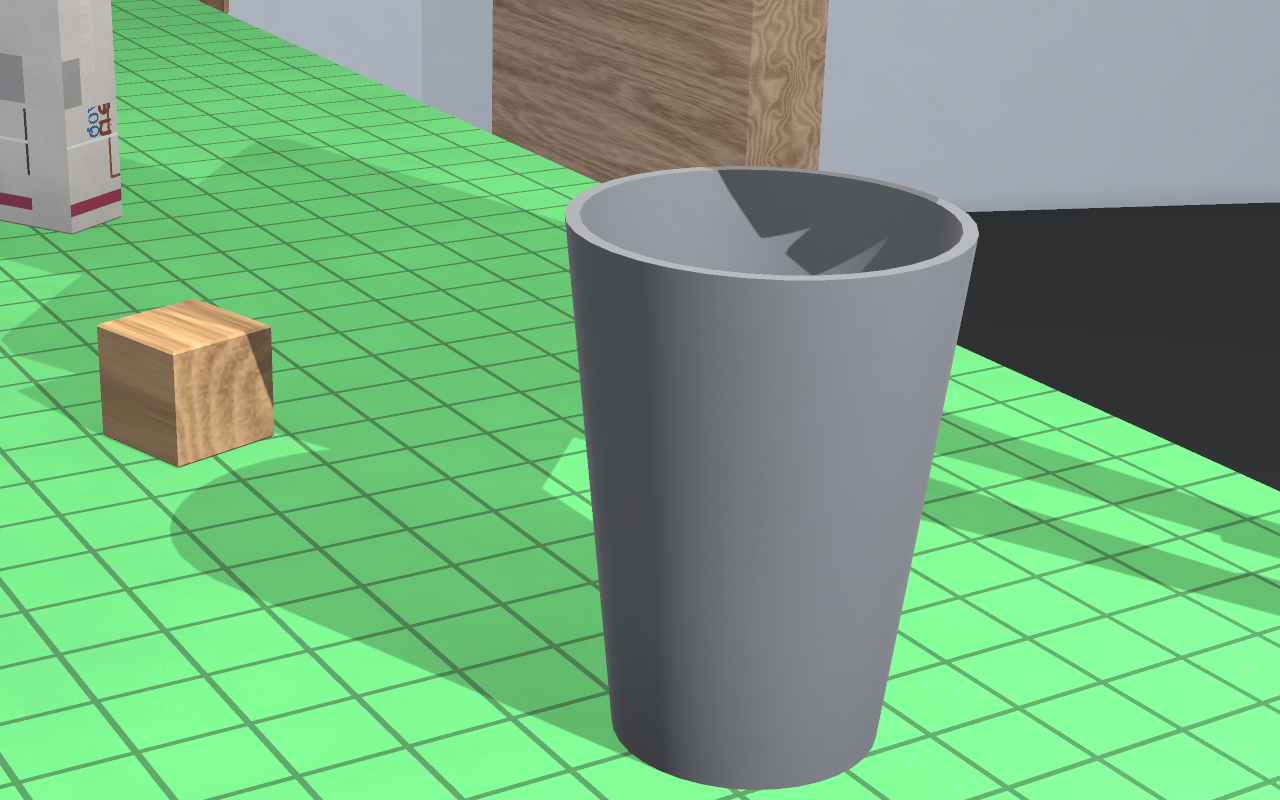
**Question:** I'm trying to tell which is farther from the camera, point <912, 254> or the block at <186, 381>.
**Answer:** the block at <186, 381>

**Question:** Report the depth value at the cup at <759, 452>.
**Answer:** 412 millimeters

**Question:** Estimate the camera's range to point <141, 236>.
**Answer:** 802 millimeters

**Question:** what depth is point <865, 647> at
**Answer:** 442 millimeters

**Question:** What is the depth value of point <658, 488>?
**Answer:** 423 millimeters

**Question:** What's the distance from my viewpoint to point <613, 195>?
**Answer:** 454 millimeters

